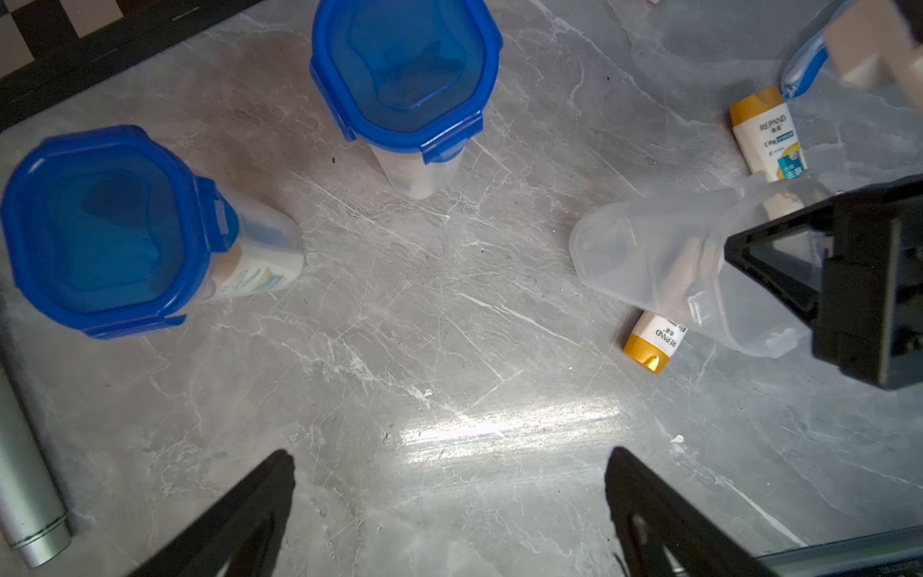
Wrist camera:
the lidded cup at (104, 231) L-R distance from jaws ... 15.3 cm left
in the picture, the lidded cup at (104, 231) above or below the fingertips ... above
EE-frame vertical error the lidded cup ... 4.3 cm up
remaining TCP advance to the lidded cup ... 7.5 cm
